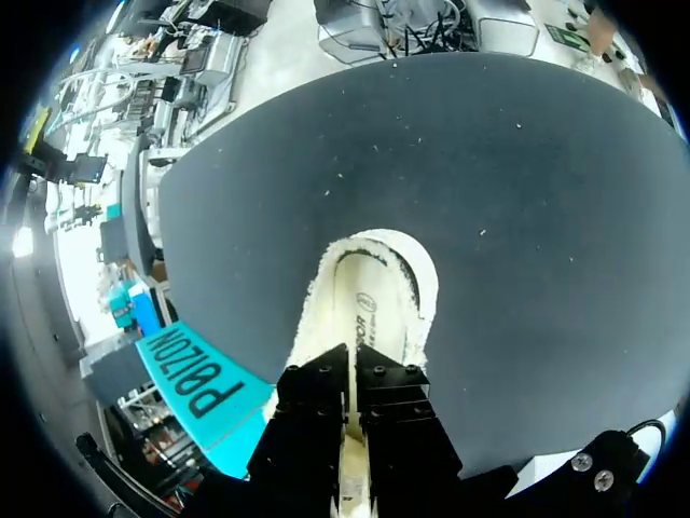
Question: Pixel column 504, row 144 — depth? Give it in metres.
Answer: 0.105 metres.

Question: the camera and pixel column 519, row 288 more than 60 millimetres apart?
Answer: Yes.

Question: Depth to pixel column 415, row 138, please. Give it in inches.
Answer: 5.2 inches.

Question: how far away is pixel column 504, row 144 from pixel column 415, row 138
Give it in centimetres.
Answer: 6.0 centimetres.

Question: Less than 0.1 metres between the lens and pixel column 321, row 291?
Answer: No.

